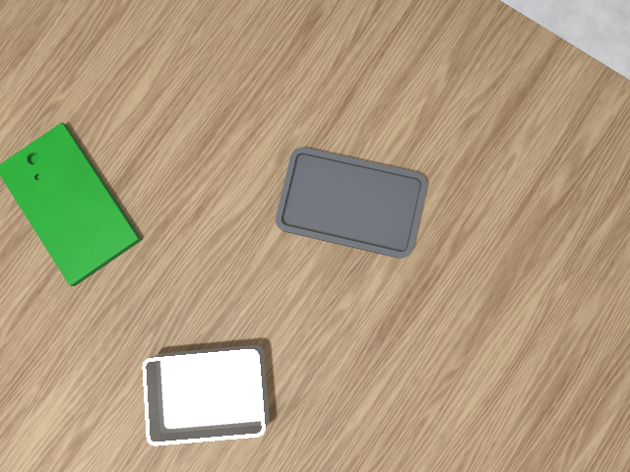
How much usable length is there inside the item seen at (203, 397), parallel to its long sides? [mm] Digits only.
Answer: 134
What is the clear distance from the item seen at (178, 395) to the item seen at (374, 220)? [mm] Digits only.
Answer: 148
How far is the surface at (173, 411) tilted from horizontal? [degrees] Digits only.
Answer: 0
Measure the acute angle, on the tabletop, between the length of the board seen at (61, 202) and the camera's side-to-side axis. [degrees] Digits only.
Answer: 55
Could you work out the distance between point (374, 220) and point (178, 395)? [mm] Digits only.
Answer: 332
